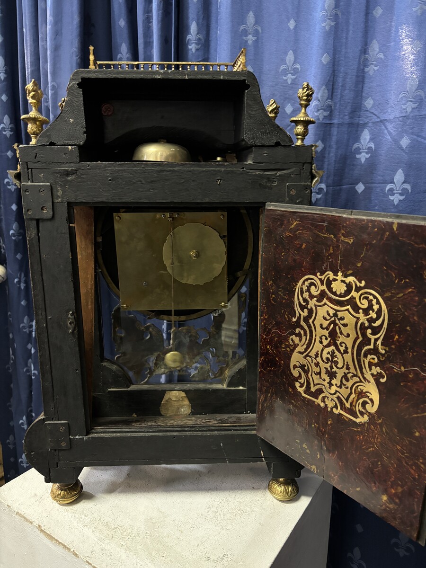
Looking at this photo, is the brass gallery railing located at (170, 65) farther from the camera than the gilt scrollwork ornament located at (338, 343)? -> Yes.
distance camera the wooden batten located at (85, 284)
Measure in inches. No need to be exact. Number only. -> 28
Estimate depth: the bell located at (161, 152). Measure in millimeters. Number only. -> 648
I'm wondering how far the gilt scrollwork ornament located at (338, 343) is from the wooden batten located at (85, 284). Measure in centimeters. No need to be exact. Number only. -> 33
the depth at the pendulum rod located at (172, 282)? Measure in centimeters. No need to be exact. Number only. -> 73
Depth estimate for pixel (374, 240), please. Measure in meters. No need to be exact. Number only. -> 0.51
